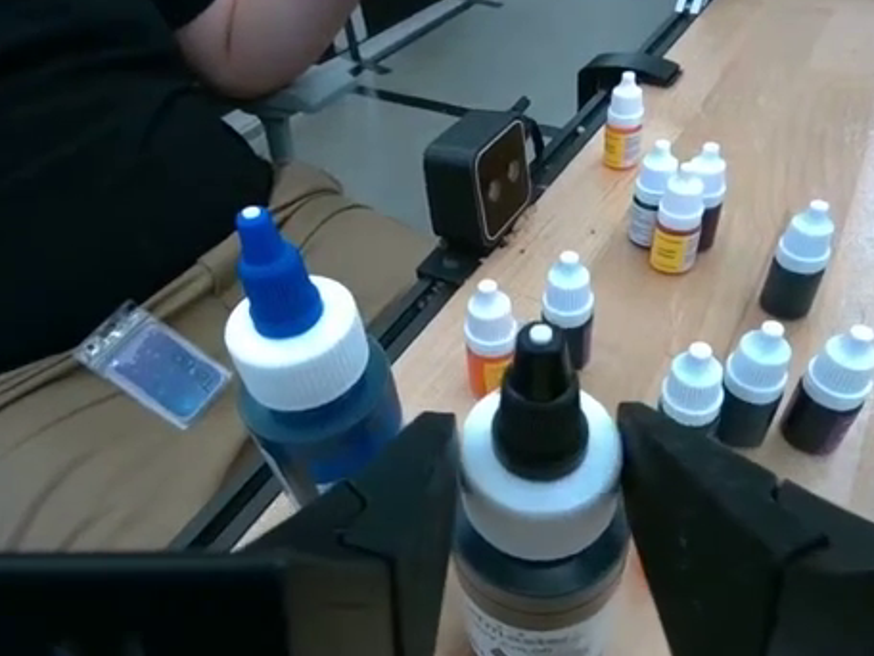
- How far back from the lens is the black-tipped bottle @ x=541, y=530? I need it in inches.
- ~3.8 inches
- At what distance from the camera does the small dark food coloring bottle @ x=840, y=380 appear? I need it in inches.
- ~7.1 inches
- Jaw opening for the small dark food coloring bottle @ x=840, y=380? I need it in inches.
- ~0.7 inches
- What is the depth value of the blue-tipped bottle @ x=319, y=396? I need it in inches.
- ~5.0 inches
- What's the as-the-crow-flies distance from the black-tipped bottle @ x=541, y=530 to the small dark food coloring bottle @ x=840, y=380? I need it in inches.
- ~5.1 inches
